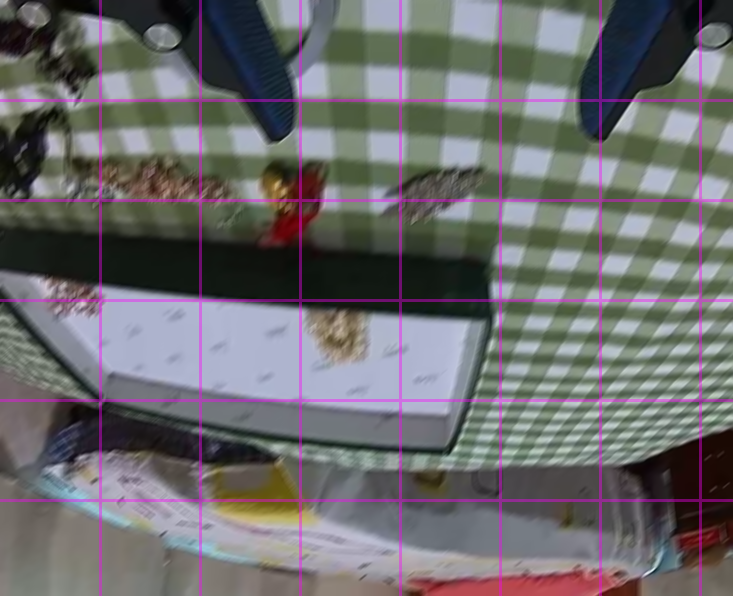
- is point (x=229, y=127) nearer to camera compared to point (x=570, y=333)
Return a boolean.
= True
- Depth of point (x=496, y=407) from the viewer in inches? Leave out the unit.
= 14.8
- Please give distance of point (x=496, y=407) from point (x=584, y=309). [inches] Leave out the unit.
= 5.9
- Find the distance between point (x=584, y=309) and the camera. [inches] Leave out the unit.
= 10.0
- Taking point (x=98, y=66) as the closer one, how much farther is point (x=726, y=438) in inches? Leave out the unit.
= 55.0
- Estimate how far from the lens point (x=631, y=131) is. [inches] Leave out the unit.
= 6.2
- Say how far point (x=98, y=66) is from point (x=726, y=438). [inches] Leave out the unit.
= 88.4
